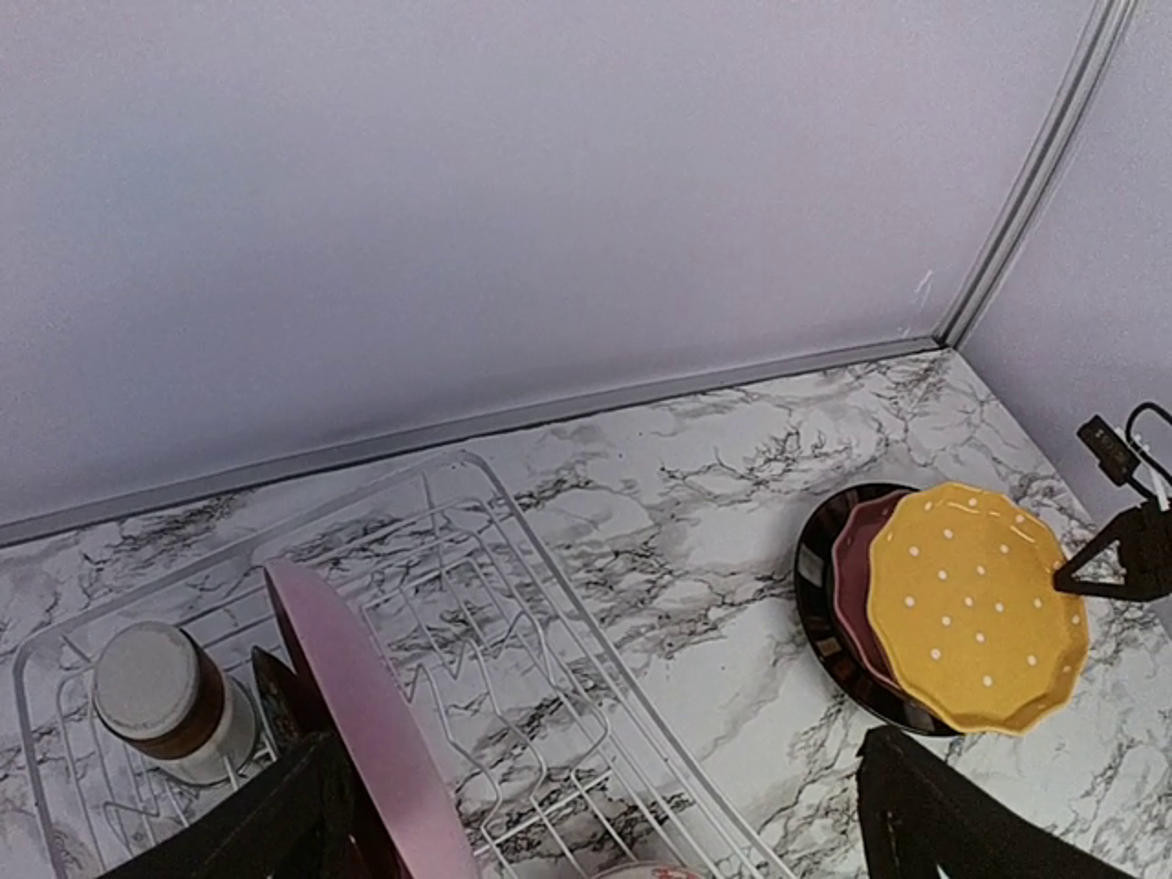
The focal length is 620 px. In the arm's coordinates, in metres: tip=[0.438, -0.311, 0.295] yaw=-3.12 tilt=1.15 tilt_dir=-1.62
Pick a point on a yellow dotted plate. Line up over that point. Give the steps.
Yellow dotted plate: at (982, 641)
Where the gripper would land: (531, 864)
Offset right in the image ≈ 0.305 m
Offset up in the image ≈ 0.119 m
Image right, in the arm's axes = (cos(yaw), sin(yaw)) = (cos(-3.12), sin(-3.12)) = (-1.000, -0.022)
Image up, in the arm's axes = (-sin(yaw), cos(yaw)) = (0.022, -1.000)
Move = offset right * image right + offset up * image up = 0.305 * (-1.000, -0.022) + 0.119 * (0.022, -1.000) = (-0.302, -0.126) m
Goal = tip + move = (0.438, -0.311) + (-0.302, -0.126) = (0.136, -0.437) m
Length of the move = sqrt((-0.302)^2 + (-0.126)^2) = 0.327 m
Lined up before the move (within 0.02 m)? 0.327 >= 0.02, so no
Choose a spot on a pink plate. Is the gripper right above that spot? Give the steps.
Pink plate: at (326, 641)
Where the gripper would land: (531, 864)
Offset right in the image ≈ -0.080 m
Offset up in the image ≈ 0.054 m
Image right, in the arm's axes = (cos(yaw), sin(yaw)) = (cos(-3.12), sin(-3.12)) = (-1.000, -0.022)
Image up, in the arm's axes = (-sin(yaw), cos(yaw)) = (0.022, -1.000)
Move = offset right * image right + offset up * image up = -0.080 * (-1.000, -0.022) + 0.054 * (0.022, -1.000) = (0.081, -0.052) m
Goal = tip + move = (0.438, -0.311) + (0.081, -0.052) = (0.519, -0.363) m
Length of the move = sqrt(0.081^2 + (-0.052)^2) = 0.096 m
Lined up (within 0.02 m)? 0.096 >= 0.02, so no
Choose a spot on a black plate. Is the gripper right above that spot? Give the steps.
Black plate: at (824, 526)
Where the gripper would land: (531, 864)
Offset right in the image ≈ 0.212 m
Offset up in the image ≈ 0.236 m
Image right, in the arm's axes = (cos(yaw), sin(yaw)) = (cos(-3.12), sin(-3.12)) = (-1.000, -0.022)
Image up, in the arm's axes = (-sin(yaw), cos(yaw)) = (0.022, -1.000)
Move = offset right * image right + offset up * image up = 0.212 * (-1.000, -0.022) + 0.236 * (0.022, -1.000) = (-0.207, -0.241) m
Goal = tip + move = (0.438, -0.311) + (-0.207, -0.241) = (0.231, -0.552) m
Length of the move = sqrt((-0.207)^2 + (-0.241)^2) = 0.318 m
Lined up (within 0.02 m)? 0.318 >= 0.02, so no
